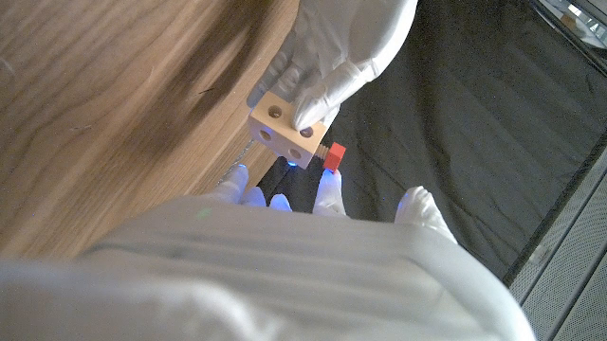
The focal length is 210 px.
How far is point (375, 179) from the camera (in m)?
0.705
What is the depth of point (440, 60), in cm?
73.0
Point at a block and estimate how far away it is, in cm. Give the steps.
Pixel: (286, 125)
Endpoints: (253, 110), (316, 149)
Size in the image = √((316 - 253)² + (149 - 110)²) = 74 px
Real size ≈ 6.3 cm
Depth = focal length × real size / size in the image = 210 × 6.3 / 74 = 17.9 cm
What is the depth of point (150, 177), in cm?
25.3
